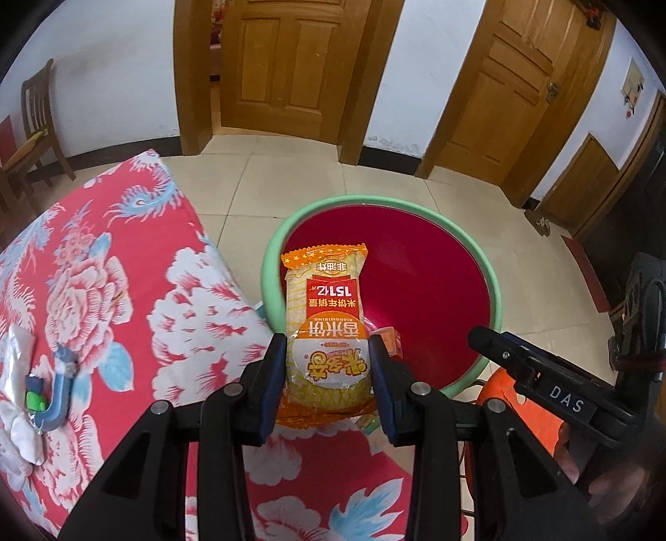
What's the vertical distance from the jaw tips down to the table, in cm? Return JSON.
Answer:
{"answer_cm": 4.0}
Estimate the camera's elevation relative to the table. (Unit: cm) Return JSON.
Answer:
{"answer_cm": 16.5}
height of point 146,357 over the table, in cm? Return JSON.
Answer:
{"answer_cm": 0.0}
